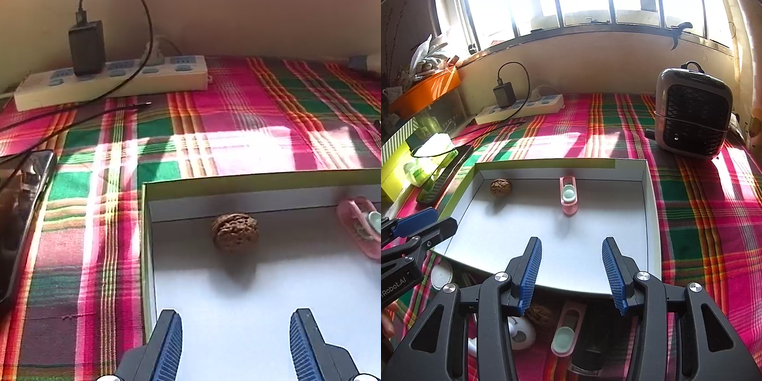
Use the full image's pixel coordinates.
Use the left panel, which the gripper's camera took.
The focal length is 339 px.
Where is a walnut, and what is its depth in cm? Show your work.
Pixel: (234, 232)
Edge pixels: (211, 233), (258, 233)
Apparent span = 258 - 211 = 47 px
Actual span ≈ 2.9 cm
Depth = focal length · actual span / apparent span = 339 · 2.9 / 47 = 20.9 cm
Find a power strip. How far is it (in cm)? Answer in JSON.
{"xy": [115, 76], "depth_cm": 36.5}
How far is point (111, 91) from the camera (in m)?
0.364
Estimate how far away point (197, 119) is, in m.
0.335
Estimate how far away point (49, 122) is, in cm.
33.3
